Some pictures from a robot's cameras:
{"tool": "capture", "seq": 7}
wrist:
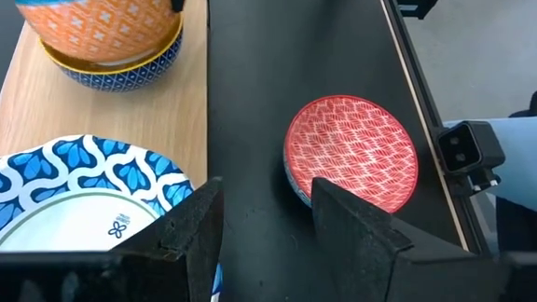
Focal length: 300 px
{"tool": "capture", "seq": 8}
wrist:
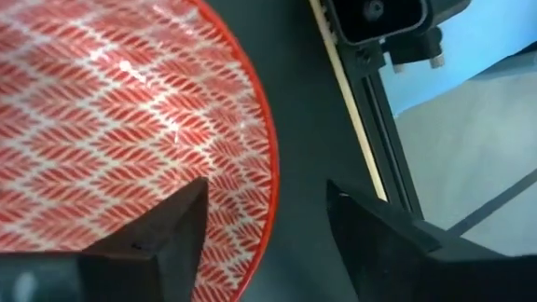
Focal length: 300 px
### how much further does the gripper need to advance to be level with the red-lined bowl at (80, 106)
11 millimeters

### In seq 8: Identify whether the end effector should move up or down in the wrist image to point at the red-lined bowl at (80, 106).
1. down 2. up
2.

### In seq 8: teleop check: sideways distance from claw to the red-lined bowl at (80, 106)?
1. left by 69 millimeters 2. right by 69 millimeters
1.

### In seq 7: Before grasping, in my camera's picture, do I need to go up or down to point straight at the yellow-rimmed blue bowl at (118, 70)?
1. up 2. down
1.

